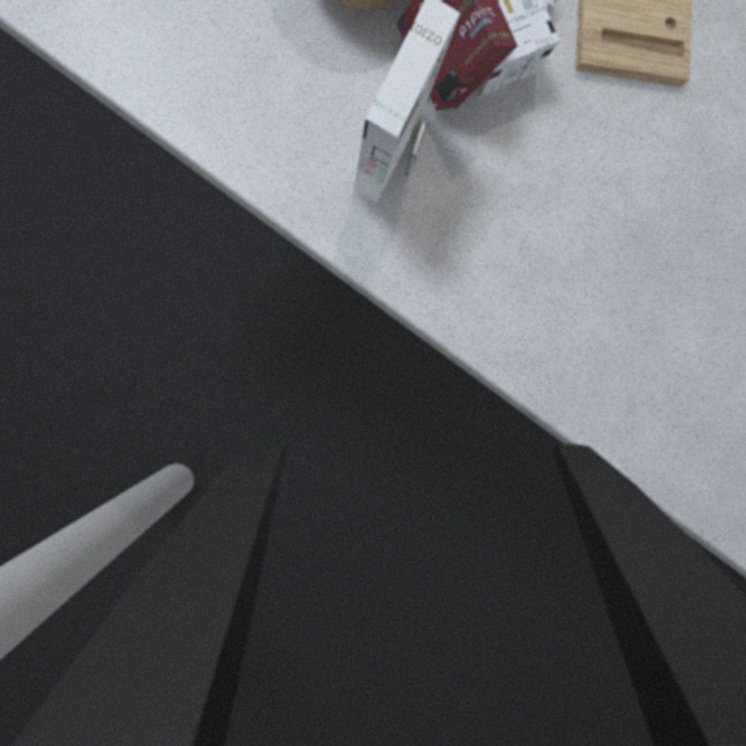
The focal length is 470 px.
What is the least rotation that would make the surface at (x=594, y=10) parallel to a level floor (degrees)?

0 deg.

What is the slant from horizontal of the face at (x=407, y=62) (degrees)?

0 deg.

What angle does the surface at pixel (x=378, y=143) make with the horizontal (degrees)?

90 deg.

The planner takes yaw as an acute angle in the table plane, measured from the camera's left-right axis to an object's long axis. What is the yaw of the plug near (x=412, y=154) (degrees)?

72 deg.

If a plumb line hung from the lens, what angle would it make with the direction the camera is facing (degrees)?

6 deg.

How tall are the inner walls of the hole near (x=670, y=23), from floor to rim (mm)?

7 mm.

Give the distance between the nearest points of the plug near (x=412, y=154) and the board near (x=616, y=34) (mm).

158 mm.

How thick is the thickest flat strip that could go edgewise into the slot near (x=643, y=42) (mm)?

15 mm.

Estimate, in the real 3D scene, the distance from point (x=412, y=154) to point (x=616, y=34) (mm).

235 mm.

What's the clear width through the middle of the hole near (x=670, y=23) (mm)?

12 mm.

